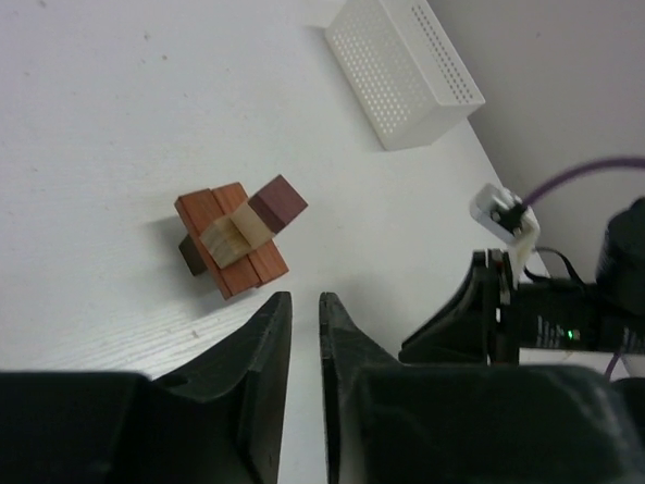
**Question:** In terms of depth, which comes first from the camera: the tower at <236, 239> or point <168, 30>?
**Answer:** The tower at <236, 239> is the nearer one.

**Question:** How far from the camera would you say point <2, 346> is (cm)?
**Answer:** 25.5cm or so.

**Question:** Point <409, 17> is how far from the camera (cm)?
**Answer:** Roughly 64.3cm.

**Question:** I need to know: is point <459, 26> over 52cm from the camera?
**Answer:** yes

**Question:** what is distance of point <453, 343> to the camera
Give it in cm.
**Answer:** I'd say 33.4cm.

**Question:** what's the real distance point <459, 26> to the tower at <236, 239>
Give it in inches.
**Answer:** Best guess: 29.5in.

